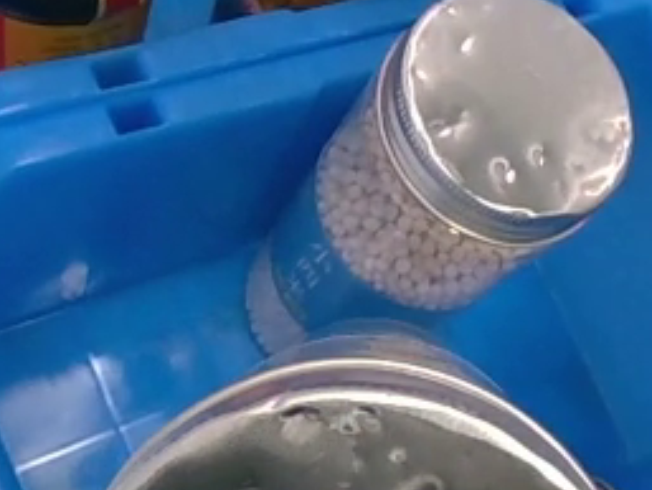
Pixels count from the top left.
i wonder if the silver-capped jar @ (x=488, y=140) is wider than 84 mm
No.
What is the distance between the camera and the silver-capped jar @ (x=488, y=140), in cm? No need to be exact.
Depth: 21 cm.
